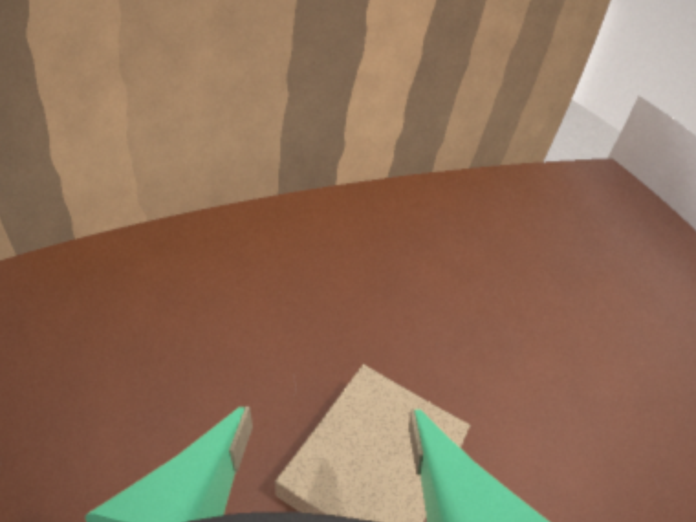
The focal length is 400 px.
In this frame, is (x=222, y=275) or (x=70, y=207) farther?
(x=70, y=207)

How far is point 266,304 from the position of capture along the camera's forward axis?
1.126 ft

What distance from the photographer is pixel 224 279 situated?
356 mm

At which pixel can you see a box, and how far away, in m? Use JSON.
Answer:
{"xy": [365, 456], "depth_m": 0.219}

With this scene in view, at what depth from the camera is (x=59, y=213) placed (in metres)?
0.504

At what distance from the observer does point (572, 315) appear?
397 millimetres

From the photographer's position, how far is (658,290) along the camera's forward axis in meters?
0.468

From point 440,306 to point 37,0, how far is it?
22.97 inches

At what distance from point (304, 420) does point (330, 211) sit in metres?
0.251

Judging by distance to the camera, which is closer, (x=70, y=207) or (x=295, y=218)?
(x=295, y=218)

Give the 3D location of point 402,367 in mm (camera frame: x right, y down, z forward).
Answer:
(45, 87, 319)

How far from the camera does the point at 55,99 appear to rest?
0.398 m

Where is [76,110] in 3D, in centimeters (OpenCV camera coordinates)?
(-36.4, -20.4, 42.4)

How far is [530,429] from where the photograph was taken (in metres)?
0.289

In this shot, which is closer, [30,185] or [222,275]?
[222,275]

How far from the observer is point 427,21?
1.919 ft

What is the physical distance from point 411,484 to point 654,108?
973mm

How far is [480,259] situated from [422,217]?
3.50 inches
